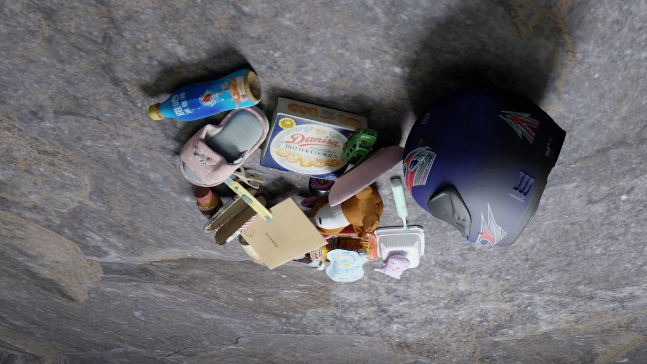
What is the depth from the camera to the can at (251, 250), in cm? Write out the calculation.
Edge pixels: (238, 237), (260, 263)
Physical span across the view ≈ 9.8 cm
Span in pixels = √((260 - 238)² + (263 - 237)²) = 34 px
Focal length ≈ 460 px
Depth = focal length · physical span / span in pixels = 460 · 9.8 / 34 = 132.6 cm
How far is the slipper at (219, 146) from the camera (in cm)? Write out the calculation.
Edge pixels: (187, 179), (258, 108)
Physical span across the view ≈ 20.6 cm
Span in pixels = √((258 - 187)² + (179 - 108)²) = 100 px
Depth = focal length · physical span / span in pixels = 460 · 20.6 / 100 = 94.8 cm
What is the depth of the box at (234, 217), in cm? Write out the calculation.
Edge pixels: (215, 242), (262, 196)
Physical span across the view ≈ 16.0 cm
Span in pixels = √((262 - 215)² + (242 - 196)²) = 66 px
Depth = focal length · physical span / span in pixels = 460 · 16.0 / 66 = 111.5 cm
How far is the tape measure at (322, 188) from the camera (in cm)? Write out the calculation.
Edge pixels: (308, 182), (334, 182)
Physical span across the view ≈ 5.9 cm
Span in pixels = 334 - 308 = 26 px
Depth = focal length · physical span / span in pixels = 460 · 5.9 / 26 = 104.4 cm
